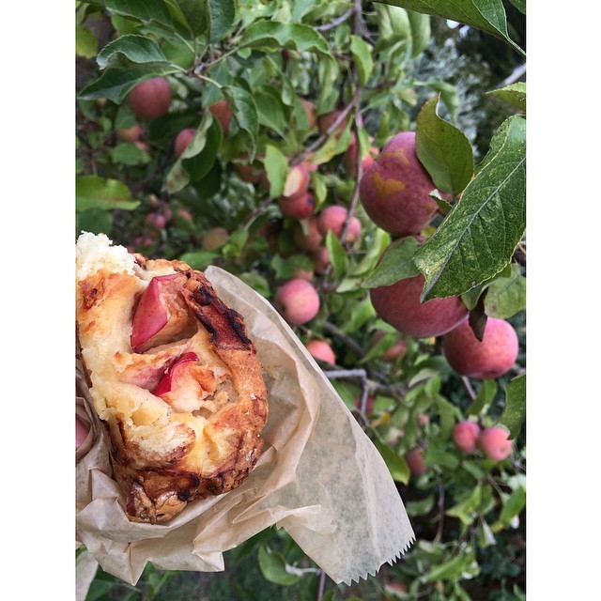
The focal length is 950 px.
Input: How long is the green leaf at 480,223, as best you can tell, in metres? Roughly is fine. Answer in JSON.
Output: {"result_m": 0.09}
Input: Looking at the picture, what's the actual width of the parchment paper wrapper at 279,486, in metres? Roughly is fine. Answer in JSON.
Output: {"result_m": 0.16}
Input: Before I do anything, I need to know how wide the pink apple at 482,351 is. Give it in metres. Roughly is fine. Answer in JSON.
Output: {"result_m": 0.06}
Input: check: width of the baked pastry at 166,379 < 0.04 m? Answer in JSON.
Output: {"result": false}
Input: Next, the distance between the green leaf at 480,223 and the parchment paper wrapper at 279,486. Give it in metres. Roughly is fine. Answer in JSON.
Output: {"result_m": 0.16}
